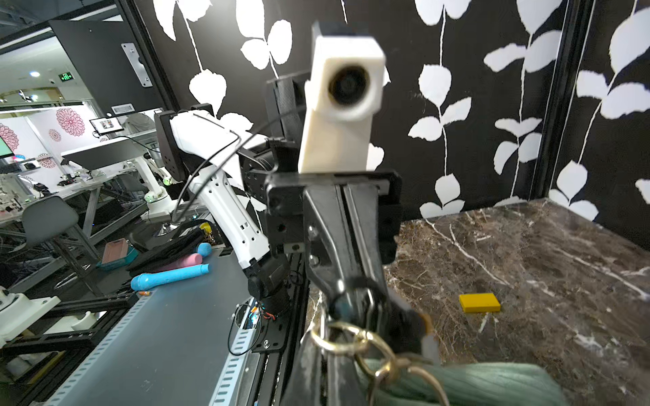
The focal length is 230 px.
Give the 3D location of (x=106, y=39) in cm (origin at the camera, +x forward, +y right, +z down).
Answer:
(62.9, -59.7, -43.8)

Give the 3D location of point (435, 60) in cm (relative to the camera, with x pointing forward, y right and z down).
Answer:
(56.9, 28.5, -34.8)

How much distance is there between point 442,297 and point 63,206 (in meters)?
2.653

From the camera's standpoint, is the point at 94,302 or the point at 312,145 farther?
the point at 94,302

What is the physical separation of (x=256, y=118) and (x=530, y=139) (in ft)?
2.543

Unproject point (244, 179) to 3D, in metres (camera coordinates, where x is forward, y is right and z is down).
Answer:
(0.267, -0.091, -0.032)

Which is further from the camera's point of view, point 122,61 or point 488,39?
point 122,61

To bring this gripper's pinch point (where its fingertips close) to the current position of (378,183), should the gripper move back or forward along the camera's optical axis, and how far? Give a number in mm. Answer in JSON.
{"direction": "forward", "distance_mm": 62}

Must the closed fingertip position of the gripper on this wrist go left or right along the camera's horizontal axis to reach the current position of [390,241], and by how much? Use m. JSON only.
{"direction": "right", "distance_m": 0.050}

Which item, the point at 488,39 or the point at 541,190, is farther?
the point at 541,190

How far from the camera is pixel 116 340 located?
55.7cm

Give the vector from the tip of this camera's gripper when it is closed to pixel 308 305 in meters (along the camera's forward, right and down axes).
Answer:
(0.429, -0.032, 0.156)

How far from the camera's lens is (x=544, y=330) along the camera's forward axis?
0.372m

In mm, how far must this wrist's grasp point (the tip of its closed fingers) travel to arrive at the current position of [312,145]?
96

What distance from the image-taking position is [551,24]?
527 mm

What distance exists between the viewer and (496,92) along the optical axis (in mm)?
594

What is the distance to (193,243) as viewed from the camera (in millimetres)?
765

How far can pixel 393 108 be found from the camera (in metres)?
0.624

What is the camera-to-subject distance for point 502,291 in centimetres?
44.7

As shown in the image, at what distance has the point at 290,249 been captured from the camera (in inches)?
6.23

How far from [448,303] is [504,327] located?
8.9 centimetres

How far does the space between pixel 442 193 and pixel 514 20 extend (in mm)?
415

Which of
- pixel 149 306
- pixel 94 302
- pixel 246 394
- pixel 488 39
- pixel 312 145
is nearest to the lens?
pixel 312 145

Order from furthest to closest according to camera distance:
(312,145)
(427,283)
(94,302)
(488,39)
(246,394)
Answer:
(94,302) > (488,39) > (427,283) > (246,394) > (312,145)

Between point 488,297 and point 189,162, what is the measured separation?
0.599 meters

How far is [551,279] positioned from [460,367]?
530mm

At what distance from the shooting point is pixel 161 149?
388 mm
